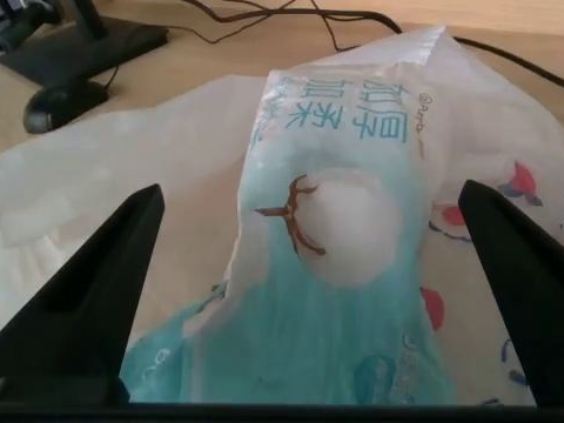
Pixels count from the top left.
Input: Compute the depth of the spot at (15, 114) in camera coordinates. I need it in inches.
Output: 18.4
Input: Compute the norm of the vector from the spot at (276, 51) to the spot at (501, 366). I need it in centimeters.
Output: 45.5
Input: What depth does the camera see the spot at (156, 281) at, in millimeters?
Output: 235
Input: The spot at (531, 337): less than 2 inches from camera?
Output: No.
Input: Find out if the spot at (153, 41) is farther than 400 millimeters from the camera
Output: Yes.
